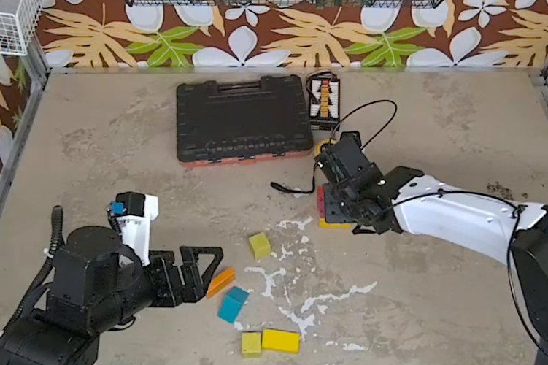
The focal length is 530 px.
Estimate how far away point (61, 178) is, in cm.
106.4
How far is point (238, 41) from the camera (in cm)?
120.3
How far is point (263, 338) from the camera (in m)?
0.847
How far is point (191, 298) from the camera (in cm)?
65.4
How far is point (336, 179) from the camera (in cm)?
76.0
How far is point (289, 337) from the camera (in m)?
0.855
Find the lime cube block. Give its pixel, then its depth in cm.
(260, 243), 93.2 cm
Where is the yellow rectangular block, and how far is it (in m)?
(286, 342), 0.844 m
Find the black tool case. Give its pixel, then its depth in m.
(264, 119), 1.101 m
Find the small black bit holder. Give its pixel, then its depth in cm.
(323, 88), 117.6 cm
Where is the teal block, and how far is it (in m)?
(234, 298), 0.873 m
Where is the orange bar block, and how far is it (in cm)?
(222, 280), 89.1 cm
